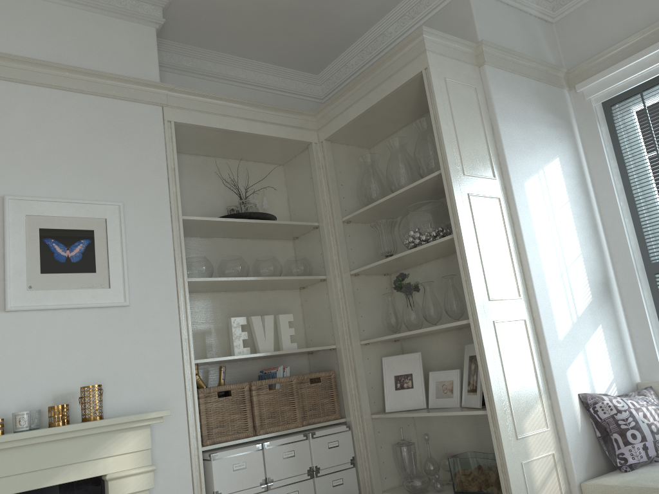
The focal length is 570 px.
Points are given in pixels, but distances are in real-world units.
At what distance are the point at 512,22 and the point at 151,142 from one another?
7.01 ft

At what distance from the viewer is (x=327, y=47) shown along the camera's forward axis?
12.5ft

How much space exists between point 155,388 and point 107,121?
130 centimetres

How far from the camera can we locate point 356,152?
12.0 feet

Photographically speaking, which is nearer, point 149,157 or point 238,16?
point 149,157

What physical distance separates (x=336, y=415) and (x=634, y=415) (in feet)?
4.90

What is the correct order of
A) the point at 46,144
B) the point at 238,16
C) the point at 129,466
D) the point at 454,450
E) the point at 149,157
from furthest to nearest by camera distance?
the point at 238,16, the point at 454,450, the point at 149,157, the point at 46,144, the point at 129,466

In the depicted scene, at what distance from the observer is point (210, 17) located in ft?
10.9

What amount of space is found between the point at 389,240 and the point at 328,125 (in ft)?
2.63

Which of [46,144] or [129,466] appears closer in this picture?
[129,466]

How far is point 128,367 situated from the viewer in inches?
100

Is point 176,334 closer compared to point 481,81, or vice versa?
point 176,334

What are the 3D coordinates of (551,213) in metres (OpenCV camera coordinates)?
(1.17, -0.17, 3.01)

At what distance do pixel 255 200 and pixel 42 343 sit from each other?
1603mm

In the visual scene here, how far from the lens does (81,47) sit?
280cm

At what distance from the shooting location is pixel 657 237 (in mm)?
3100

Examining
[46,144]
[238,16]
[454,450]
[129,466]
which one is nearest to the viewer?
[129,466]

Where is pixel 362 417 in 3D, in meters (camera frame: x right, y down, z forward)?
(0.18, 0.94, 3.15)

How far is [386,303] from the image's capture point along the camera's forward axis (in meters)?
3.32

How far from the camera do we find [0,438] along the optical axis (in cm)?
201

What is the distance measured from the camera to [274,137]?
337 centimetres

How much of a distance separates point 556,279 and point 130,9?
260cm

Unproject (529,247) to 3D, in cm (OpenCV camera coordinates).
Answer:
(99, 0, 282)
